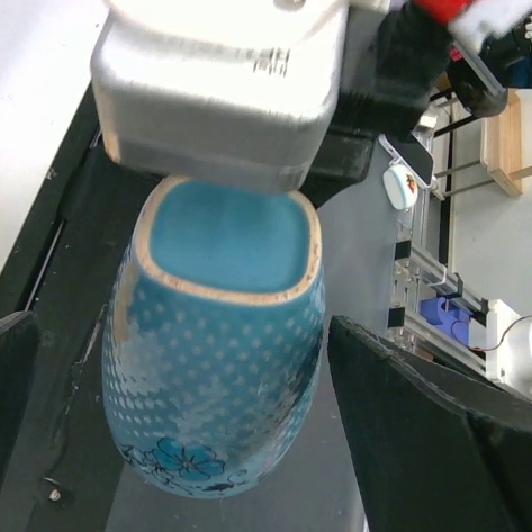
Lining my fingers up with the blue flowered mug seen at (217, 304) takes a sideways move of 0.4 inches right.
